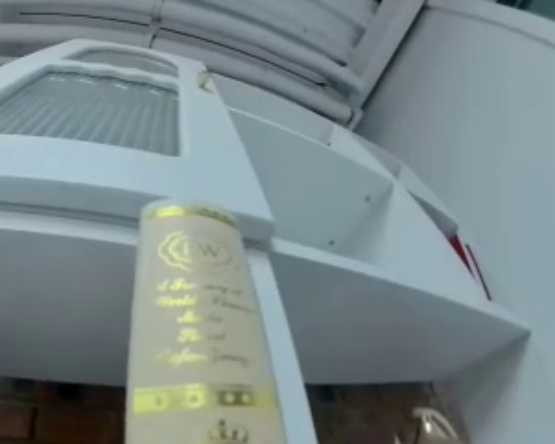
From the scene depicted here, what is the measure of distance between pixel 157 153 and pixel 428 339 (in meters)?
0.425

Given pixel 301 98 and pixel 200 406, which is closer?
pixel 200 406

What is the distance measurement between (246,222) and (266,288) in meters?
0.044

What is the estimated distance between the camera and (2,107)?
0.190 meters

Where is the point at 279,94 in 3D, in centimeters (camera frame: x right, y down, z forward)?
(2.6, -61.9, 141.5)

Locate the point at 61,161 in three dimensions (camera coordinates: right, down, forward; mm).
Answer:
(-122, -45, 140)

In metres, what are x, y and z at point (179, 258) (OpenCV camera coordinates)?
(-0.034, 0.012, 0.093)

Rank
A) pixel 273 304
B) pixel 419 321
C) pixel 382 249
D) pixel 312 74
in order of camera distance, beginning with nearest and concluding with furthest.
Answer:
1. pixel 273 304
2. pixel 419 321
3. pixel 382 249
4. pixel 312 74

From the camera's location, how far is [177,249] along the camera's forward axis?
9.6 centimetres

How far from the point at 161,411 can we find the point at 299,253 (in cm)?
16.3

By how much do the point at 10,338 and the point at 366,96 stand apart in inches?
74.87

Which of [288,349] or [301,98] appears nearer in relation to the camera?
[288,349]

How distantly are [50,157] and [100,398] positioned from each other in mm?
325

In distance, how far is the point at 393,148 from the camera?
150.2cm

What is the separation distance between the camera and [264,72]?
1.300 meters

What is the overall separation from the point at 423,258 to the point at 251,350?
0.515 metres

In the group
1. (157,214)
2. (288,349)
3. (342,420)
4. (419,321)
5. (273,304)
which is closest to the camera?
(157,214)

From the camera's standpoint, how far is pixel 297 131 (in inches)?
32.84

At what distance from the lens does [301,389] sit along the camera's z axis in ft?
0.385

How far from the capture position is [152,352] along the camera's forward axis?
6.7 cm

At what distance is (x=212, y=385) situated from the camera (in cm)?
6.3

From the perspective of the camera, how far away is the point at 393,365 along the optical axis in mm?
436
